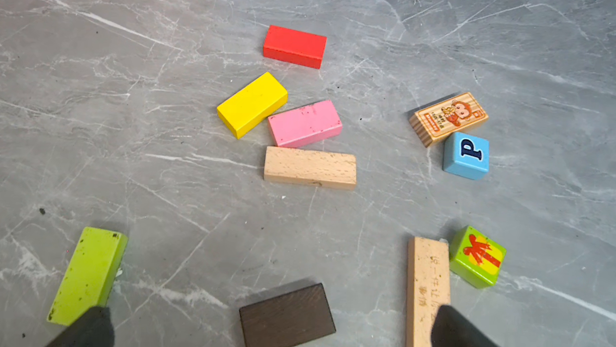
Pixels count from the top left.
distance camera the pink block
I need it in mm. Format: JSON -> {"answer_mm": 293}
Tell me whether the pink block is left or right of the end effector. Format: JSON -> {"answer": "right"}
